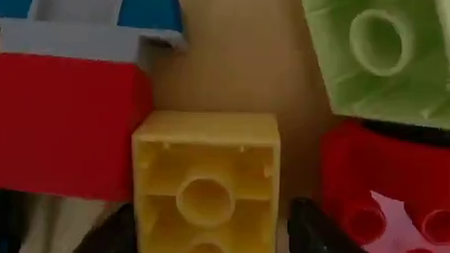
How much up-down offset separates the light green block at pixel (413,22) from the TCP's approach line in the tool frame? [m]
up: 0.053 m
can u tell if the light green block at pixel (413,22) is left or right of gripper
right
